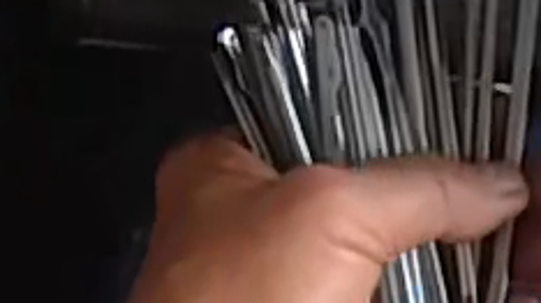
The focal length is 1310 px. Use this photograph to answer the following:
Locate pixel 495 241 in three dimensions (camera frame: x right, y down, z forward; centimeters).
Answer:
(5.6, 2.2, 32.8)

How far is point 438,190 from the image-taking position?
0.987ft

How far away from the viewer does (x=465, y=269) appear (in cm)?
32.7

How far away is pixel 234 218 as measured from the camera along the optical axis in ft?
0.958

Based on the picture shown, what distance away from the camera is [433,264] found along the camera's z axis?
327 mm

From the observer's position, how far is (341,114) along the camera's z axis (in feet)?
1.033

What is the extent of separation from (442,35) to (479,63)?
0.012m

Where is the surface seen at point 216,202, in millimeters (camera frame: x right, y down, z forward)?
(-12, 12, 298)

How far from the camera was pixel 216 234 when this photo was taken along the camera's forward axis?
0.289m

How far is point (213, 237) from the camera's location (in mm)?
289

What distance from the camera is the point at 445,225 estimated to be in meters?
0.302

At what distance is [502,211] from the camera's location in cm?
31.3

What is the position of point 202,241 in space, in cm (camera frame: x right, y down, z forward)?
(-1.5, 2.0, 29.0)

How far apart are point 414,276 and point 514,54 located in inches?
2.37
